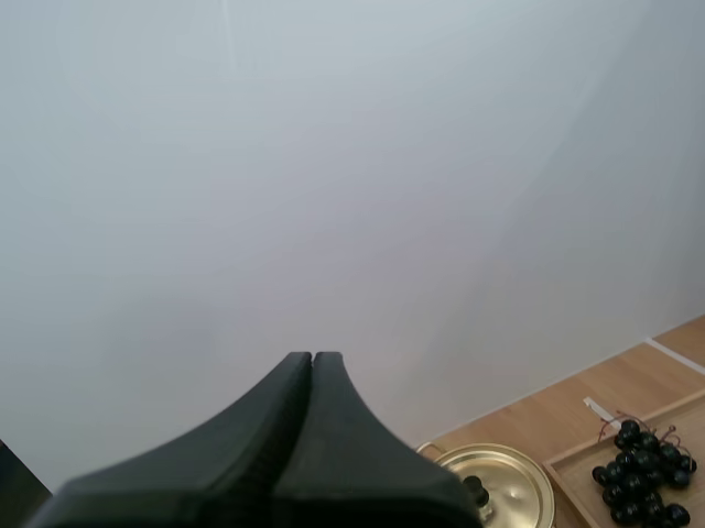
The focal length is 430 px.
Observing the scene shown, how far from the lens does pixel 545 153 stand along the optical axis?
59.9cm

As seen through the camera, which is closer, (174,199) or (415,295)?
(174,199)

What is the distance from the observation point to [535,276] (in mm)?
657

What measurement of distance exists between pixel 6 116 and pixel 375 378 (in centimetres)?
55.6

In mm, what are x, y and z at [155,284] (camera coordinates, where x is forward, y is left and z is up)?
(537, 253, -34)

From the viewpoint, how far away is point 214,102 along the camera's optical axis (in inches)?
18.89

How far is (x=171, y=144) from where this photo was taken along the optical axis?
486 mm

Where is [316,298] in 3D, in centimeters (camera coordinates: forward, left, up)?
(59.5, 5.7, -5.7)

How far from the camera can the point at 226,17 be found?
451 mm

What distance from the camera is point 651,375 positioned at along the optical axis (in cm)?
65.8

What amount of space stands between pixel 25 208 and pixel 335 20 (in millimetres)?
404

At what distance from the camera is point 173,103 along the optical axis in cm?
47.0

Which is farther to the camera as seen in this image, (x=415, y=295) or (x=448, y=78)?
(x=415, y=295)

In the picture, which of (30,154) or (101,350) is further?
(101,350)

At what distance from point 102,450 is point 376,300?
17.25 inches

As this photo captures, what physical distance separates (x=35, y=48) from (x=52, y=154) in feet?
0.34

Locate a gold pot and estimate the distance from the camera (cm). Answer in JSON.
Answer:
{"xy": [501, 485], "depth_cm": 50.4}

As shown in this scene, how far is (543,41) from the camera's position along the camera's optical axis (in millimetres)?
544
